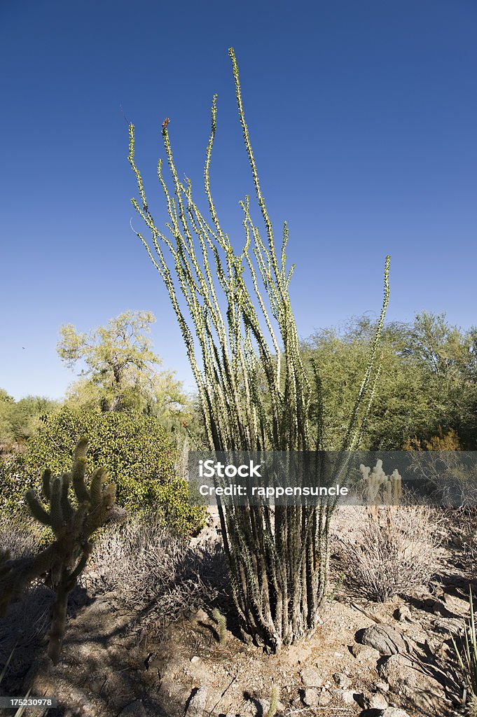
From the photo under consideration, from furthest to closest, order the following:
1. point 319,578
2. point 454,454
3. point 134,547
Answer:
point 454,454
point 134,547
point 319,578

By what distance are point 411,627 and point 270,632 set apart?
1.07 metres

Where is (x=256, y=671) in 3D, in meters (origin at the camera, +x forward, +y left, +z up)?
(2.53, -0.10, -1.85)

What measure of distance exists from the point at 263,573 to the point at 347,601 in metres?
1.16

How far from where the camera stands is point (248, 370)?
9.15 ft

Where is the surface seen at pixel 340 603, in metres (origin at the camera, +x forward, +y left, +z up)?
(3.27, -0.78, -1.87)

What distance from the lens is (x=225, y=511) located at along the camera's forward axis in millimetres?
2666

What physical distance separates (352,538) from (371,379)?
7.06m

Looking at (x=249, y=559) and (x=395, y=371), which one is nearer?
(x=249, y=559)

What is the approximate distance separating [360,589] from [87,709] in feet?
6.96

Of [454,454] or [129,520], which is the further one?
[454,454]

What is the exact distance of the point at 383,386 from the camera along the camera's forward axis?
11.6 metres

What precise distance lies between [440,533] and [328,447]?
3.18 m

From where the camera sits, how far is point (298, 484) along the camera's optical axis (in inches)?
104

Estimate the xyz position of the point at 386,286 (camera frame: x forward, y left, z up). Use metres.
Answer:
(2.66, -0.93, 0.45)

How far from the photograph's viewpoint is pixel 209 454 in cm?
273

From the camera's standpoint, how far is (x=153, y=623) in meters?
3.05

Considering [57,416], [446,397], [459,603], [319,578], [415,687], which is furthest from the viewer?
[446,397]

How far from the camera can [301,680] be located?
2.45m

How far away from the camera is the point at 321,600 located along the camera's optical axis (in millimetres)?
2820

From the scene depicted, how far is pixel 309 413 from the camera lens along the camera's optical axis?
3.01m

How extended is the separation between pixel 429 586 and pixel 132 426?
11.8ft

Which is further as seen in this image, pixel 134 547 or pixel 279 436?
pixel 134 547
